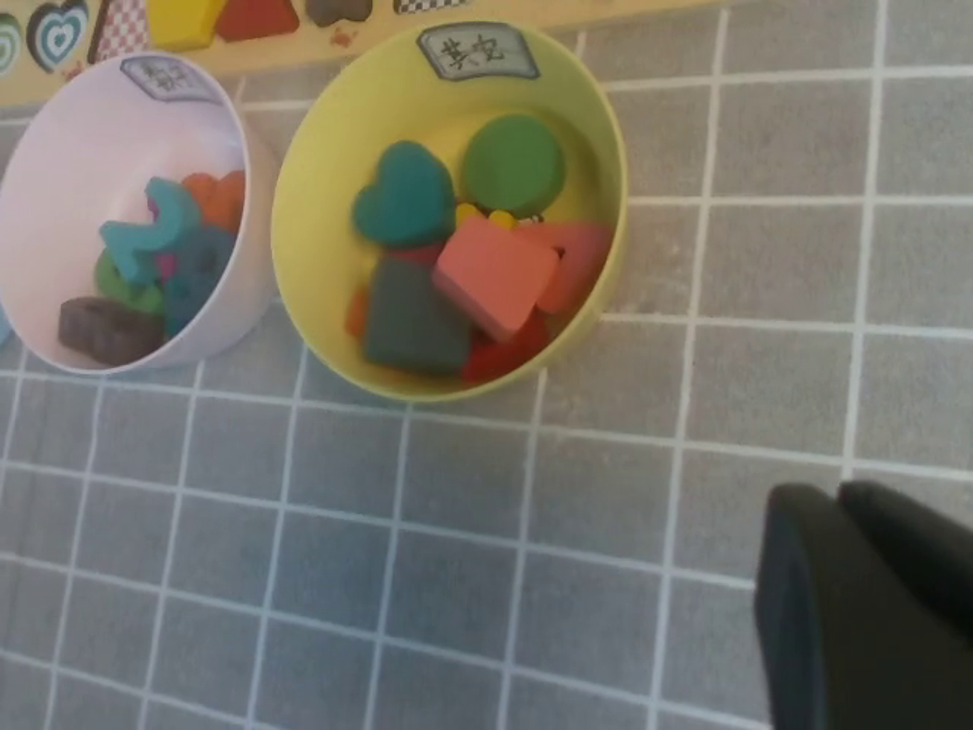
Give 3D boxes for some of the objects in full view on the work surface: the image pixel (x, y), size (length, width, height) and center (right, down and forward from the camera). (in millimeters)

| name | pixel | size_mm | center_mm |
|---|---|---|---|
| yellow bowl | [435, 85] | [117, 115, 44] | [-8, -45, 303] |

